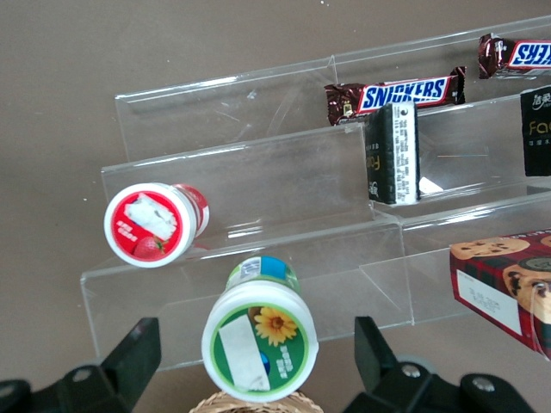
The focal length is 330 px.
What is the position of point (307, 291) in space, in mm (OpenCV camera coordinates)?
(20, 60, 237)

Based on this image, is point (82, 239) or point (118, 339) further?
point (82, 239)

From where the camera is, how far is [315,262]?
23.7 cm

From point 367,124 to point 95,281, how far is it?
0.779ft

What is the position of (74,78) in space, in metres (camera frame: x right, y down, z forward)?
(-0.227, -0.142, 0.363)

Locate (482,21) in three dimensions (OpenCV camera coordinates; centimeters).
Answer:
(23.0, -21.1, 37.3)

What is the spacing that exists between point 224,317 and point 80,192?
306 millimetres

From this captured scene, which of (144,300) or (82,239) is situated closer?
(144,300)

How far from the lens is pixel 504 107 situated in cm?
30.2

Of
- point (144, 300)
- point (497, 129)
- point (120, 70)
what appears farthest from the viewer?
point (120, 70)

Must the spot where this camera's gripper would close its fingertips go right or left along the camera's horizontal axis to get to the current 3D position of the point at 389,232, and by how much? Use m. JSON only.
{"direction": "right", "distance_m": 0.088}

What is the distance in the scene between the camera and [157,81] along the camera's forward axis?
14.43 inches

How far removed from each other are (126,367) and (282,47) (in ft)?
1.153

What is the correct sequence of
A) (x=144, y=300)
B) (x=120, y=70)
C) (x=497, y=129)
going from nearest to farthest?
1. (x=144, y=300)
2. (x=497, y=129)
3. (x=120, y=70)

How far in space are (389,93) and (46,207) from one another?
0.391m

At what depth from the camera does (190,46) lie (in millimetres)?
365

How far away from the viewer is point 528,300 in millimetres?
163

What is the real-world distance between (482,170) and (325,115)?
17.7cm

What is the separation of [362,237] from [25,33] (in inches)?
16.32

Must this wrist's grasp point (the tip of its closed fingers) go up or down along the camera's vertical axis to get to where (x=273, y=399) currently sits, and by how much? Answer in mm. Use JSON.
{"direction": "down", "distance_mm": 37}

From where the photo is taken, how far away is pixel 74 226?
374 millimetres

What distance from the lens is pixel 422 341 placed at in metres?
0.396

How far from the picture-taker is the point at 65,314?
1.248ft

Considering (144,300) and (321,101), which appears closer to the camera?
(144,300)

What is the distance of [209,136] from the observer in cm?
37.2

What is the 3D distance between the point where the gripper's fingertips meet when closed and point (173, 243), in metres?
0.084

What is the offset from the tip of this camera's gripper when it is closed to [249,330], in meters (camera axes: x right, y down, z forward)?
(-0.004, 0.003, -0.004)
